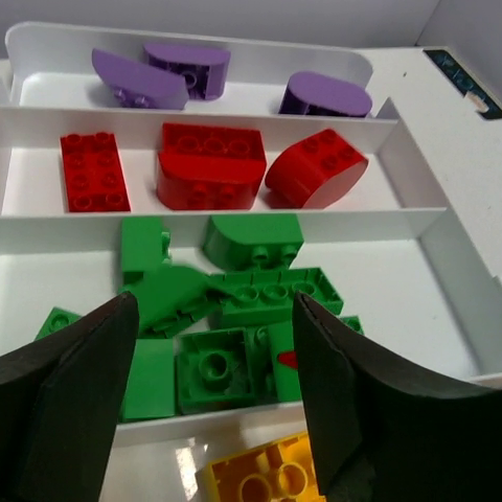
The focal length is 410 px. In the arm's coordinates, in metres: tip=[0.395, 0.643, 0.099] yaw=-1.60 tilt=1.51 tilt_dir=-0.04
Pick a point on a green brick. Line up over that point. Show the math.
Green brick: at (151, 384)
Going straight down, the gripper lands at: (197, 350)
Error right in the image ~ -0.018 m
Error up in the image ~ -0.020 m
Image right, in the arm's axes = (cos(yaw), sin(yaw)) = (cos(-1.60), sin(-1.60)) = (-0.029, -1.000)
Image up, in the arm's axes = (-sin(yaw), cos(yaw)) = (1.000, -0.029)
Move = error right * image right + error up * image up = -0.018 * (-0.029, -1.000) + (-0.020) * (1.000, -0.029) = (-0.019, 0.019) m
Goal = tip + move = (0.395, 0.643) + (-0.019, 0.019) = (0.376, 0.662) m
Distance to move = sqrt((-0.019)**2 + 0.019**2) = 0.027 m
Already lined up (within 0.02 m)? 0.027 >= 0.02, so no
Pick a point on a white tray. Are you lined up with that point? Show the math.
White tray: at (50, 54)
Going straight down, the gripper lands at: (197, 350)
Error right in the image ~ -0.116 m
Error up in the image ~ 0.211 m
Image right, in the arm's axes = (cos(yaw), sin(yaw)) = (cos(-1.60), sin(-1.60)) = (-0.029, -1.000)
Image up, in the arm's axes = (-sin(yaw), cos(yaw)) = (1.000, -0.029)
Move = error right * image right + error up * image up = -0.116 * (-0.029, -1.000) + 0.211 * (1.000, -0.029) = (0.214, 0.110) m
Goal = tip + move = (0.395, 0.643) + (0.214, 0.110) = (0.609, 0.753) m
Distance to move = sqrt(0.214**2 + 0.110**2) = 0.241 m
Lined up (within 0.02 m)? 0.241 >= 0.02, so no
